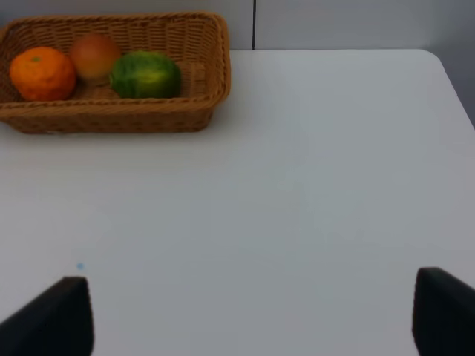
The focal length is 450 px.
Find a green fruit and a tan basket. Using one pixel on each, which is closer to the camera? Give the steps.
Green fruit: at (142, 74), depth ≈ 52.6 cm
Tan basket: at (194, 38), depth ≈ 63.2 cm
Comparison: 52.6 < 63.2
Closer to the camera: green fruit
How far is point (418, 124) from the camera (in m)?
0.562
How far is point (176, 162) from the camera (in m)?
0.517
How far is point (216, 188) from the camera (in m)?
0.491
